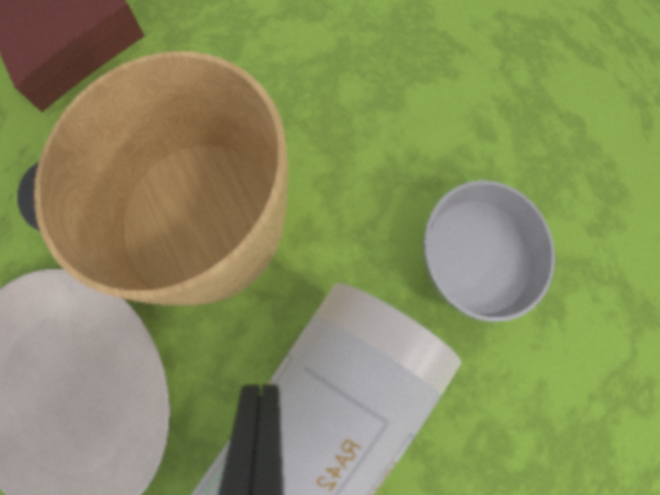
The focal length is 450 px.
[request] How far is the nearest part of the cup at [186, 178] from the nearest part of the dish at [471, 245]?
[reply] ~6.3cm
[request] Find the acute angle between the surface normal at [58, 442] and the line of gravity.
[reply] ~0 deg
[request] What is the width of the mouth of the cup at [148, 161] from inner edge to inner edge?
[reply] ~9.2cm
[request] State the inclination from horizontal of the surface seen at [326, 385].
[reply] ~25 deg
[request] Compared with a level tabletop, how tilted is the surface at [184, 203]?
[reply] ~0 deg
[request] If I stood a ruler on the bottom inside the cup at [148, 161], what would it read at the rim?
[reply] ~7.1cm
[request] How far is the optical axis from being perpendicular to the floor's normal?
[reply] ~77 deg
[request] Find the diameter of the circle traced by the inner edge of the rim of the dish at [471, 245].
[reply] ~6.3cm
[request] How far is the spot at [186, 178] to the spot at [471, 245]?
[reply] ~14.7cm
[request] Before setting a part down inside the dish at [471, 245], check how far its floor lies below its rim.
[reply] ~1.7cm
